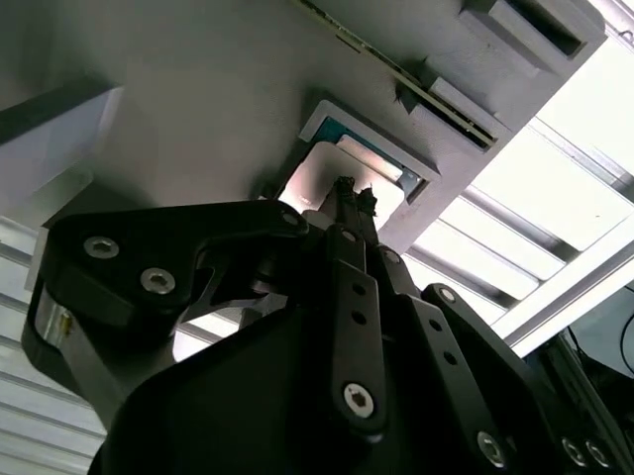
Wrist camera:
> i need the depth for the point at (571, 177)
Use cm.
In this image, the depth of the point at (571, 177) is roughly 17.4 cm.
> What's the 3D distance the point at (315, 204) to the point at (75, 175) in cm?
distance from the point at (315, 204) to the point at (75, 175) is roughly 10.9 cm
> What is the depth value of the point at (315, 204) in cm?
The point at (315, 204) appears at a camera distance of 16.4 cm.
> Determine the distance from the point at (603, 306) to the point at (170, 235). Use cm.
From the point at (603, 306) to the point at (170, 235) it is 138.2 cm.
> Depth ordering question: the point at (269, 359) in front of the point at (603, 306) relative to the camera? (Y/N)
Y.
